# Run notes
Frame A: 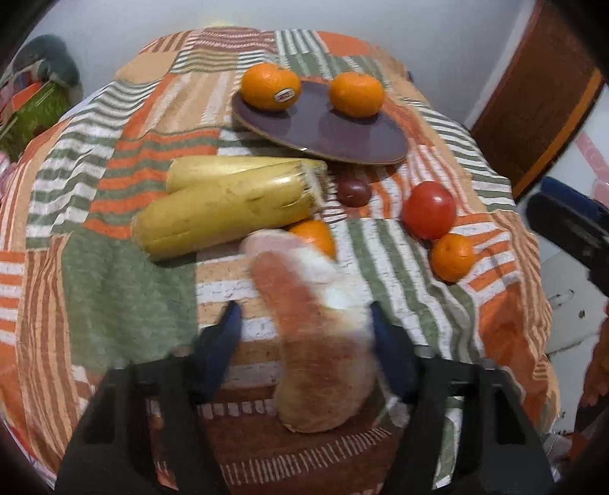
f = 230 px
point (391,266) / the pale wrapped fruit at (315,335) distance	8 cm
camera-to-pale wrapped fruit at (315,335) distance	10 cm
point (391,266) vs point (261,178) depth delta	4 cm
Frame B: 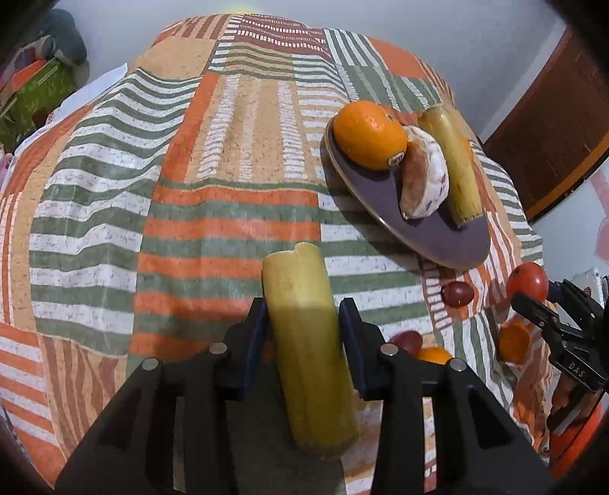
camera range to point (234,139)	17 cm
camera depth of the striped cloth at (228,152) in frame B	16 cm
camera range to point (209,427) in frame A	8 cm
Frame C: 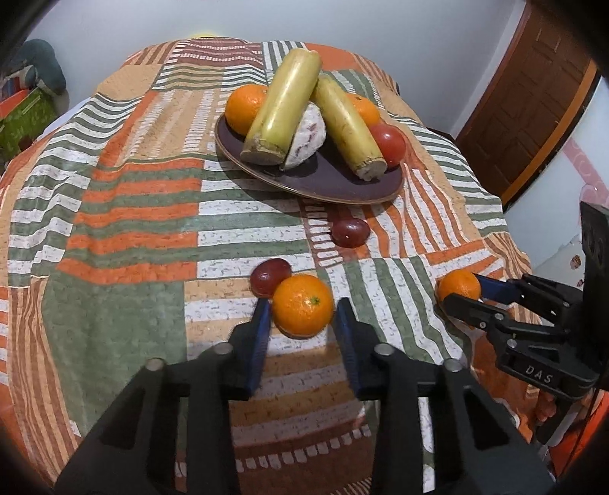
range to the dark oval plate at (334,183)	20 cm
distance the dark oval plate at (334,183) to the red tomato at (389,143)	7 cm
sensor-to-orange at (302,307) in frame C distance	11 cm
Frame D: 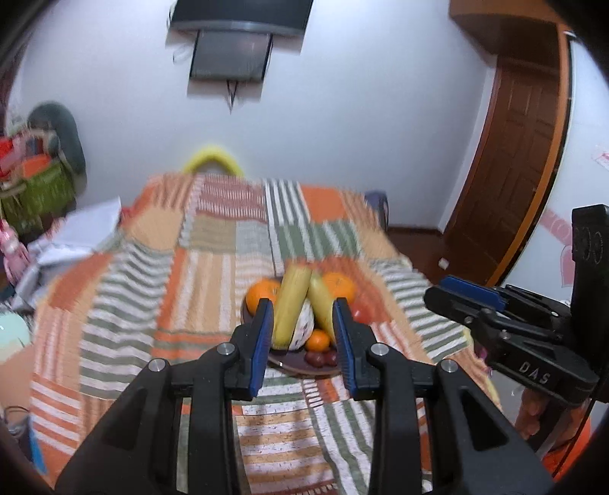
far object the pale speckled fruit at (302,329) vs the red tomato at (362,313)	the red tomato
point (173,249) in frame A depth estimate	12 cm
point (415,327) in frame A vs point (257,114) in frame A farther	point (257,114) in frame A
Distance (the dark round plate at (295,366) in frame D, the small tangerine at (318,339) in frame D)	5 cm
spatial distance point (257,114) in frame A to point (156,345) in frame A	21 cm
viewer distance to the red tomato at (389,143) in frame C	20 cm
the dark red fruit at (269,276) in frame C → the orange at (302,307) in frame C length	3 cm
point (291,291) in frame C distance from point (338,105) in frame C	17 cm
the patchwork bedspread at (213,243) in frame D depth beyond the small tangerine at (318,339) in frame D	16 cm
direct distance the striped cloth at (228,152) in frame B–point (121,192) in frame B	8 cm
